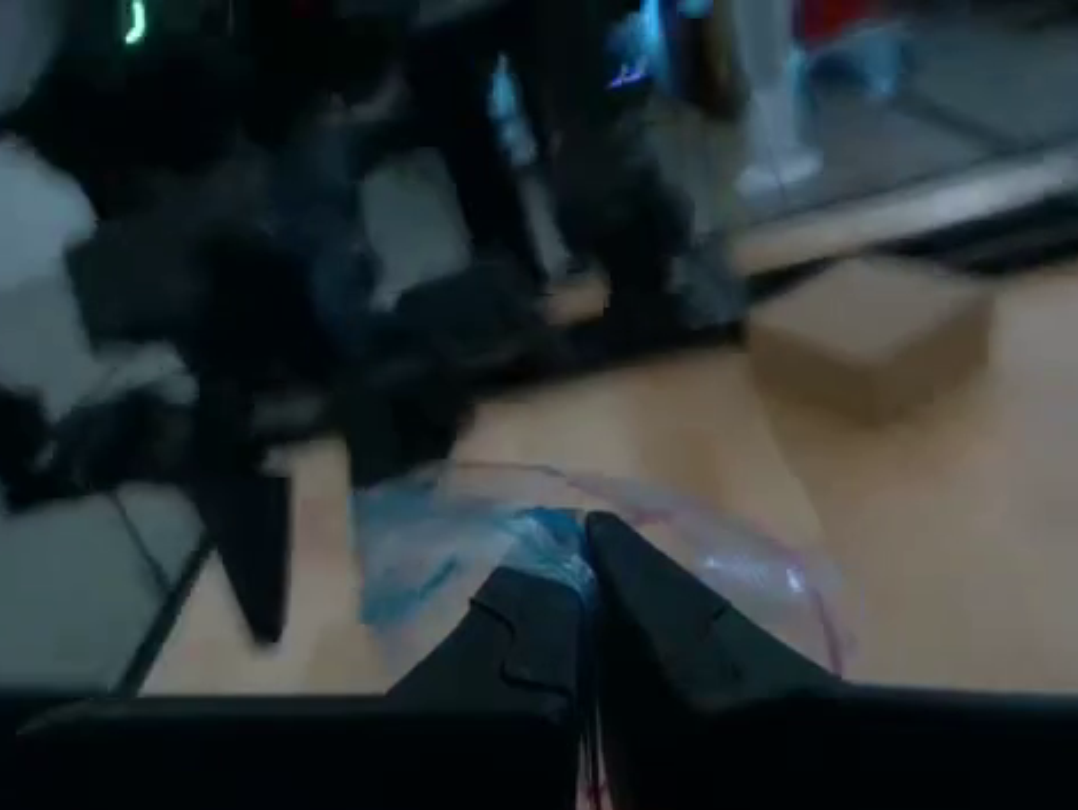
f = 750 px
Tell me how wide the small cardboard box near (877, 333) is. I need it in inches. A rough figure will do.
Best guess: 6 inches.
